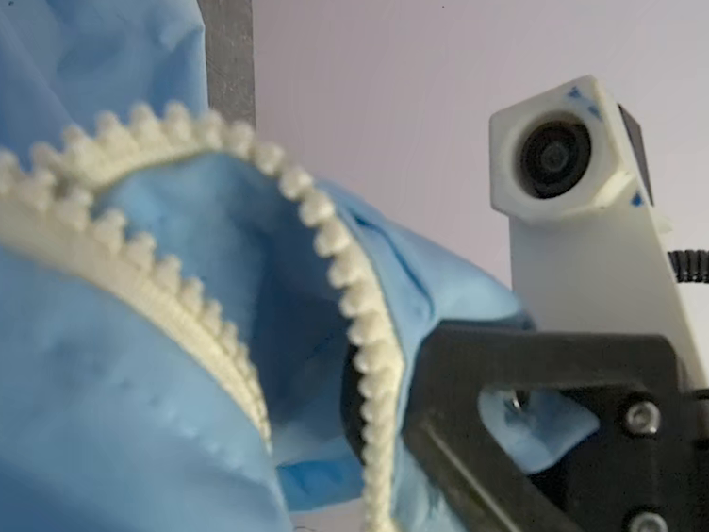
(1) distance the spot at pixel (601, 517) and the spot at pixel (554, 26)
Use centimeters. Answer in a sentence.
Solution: The estimated distance from the spot at pixel (554, 26) to the spot at pixel (601, 517) is 62.7 centimeters.
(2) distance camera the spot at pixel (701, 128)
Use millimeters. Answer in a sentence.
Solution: Relative to the camera, the spot at pixel (701, 128) sits at a depth of 645 millimeters.
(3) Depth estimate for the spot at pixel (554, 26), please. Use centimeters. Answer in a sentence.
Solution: From the viewpoint of this photo, the spot at pixel (554, 26) is 66.9 centimeters away.
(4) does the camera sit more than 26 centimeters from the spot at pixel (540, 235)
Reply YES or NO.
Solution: NO
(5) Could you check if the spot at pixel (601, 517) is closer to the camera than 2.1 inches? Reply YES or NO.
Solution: NO
